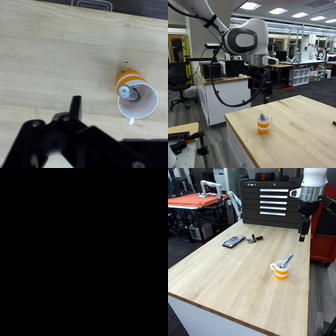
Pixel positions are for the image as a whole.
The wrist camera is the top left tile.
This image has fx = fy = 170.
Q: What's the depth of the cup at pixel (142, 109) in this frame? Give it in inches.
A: Somewhere near 13.2 inches.
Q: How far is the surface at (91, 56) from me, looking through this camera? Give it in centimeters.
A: 36.3 centimeters, roughly.
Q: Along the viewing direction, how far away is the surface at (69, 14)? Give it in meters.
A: It's roughly 0.336 meters from the lens.
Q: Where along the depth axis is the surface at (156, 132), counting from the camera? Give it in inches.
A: 16.8 inches.
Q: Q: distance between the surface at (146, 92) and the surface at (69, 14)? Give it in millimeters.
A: About 221 millimeters apart.
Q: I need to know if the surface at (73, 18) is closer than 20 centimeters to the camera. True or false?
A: false
